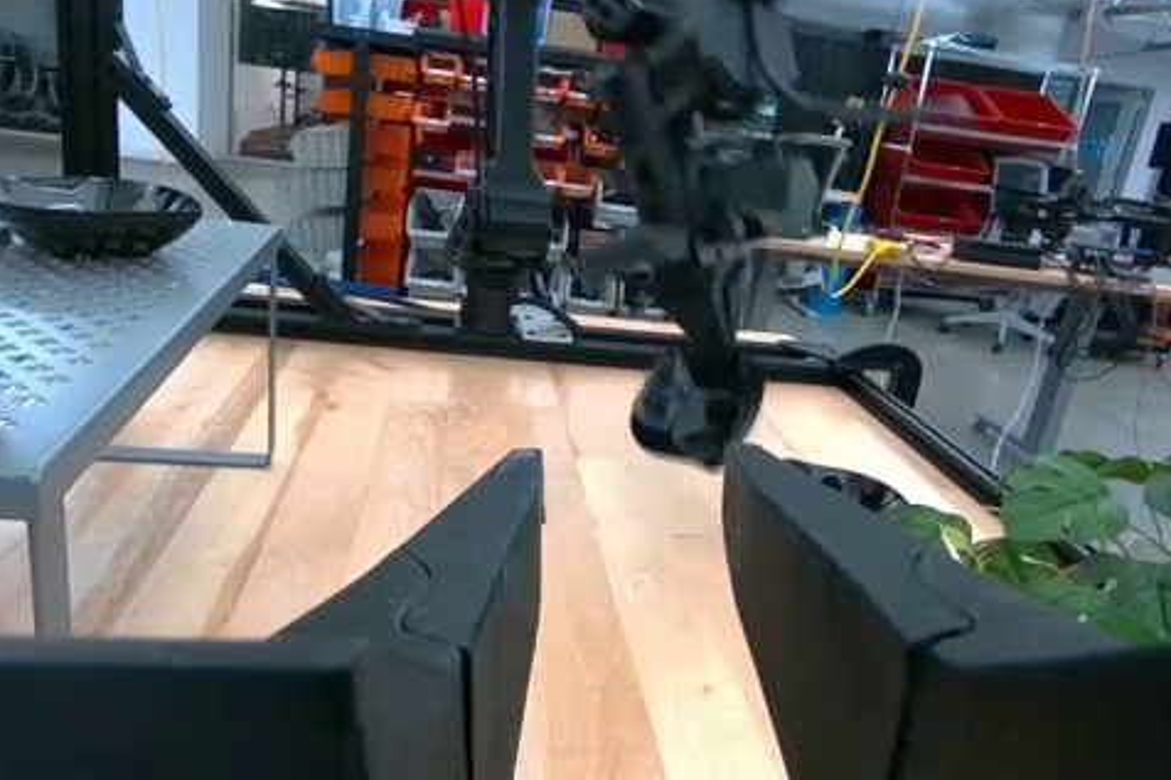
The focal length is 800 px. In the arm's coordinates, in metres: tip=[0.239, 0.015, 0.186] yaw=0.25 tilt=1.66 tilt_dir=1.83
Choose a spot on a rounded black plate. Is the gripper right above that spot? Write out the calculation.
Rounded black plate: pixel (79, 215)
Where the gripper would land: below the picture
Offset right in the picture: about -0.224 m
Offset up in the picture: about 0.258 m
Picture right, in the arm's axes = (cos(yaw), sin(yaw)) = (cos(0.25), sin(0.25)) = (0.969, 0.247)
Picture up, in the arm's axes = (-sin(yaw), cos(yaw)) = (-0.247, 0.969)
Move = offset right * picture right + offset up * picture up = -0.224 * (0.969, 0.247) + 0.258 * (-0.247, 0.969) = (-0.281, 0.195) m
Target = tip + move = (0.239, 0.015) + (-0.281, 0.195) = (-0.042, 0.210) m
Distance to move = sqrt((-0.281)^2 + 0.195^2) = 0.342 m
Lined up (within 0.02 m)? 0.342 >= 0.02, so no
